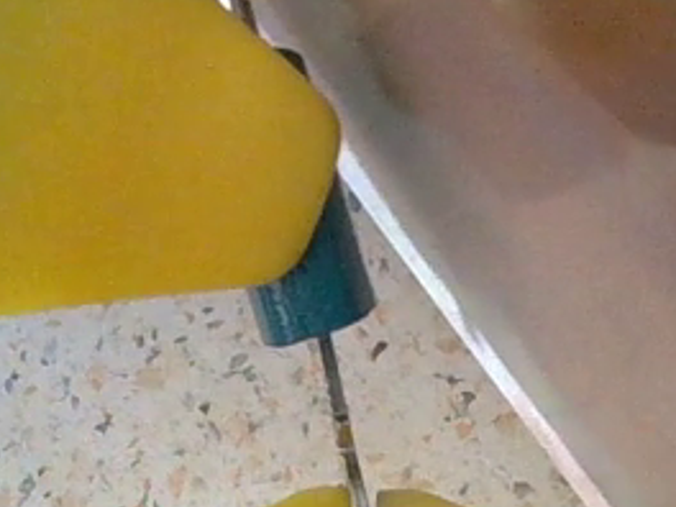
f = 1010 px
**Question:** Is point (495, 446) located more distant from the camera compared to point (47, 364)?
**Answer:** no

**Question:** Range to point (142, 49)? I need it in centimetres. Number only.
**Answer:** 7.0

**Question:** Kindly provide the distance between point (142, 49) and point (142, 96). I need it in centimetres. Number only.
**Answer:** 0.3

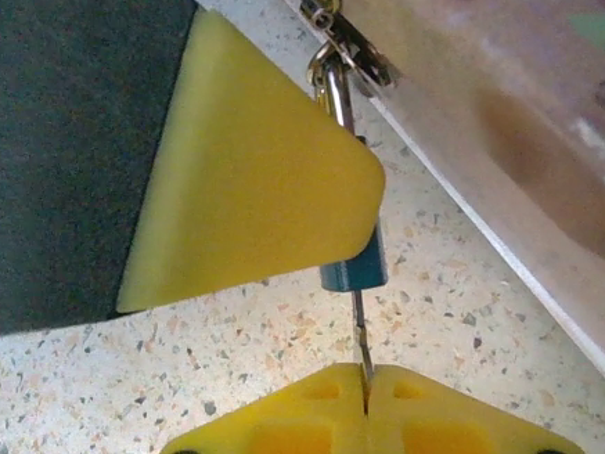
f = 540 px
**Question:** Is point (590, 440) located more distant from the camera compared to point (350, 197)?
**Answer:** yes

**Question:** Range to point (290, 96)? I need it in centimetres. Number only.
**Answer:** 6.8

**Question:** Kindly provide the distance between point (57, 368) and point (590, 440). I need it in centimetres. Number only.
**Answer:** 15.1

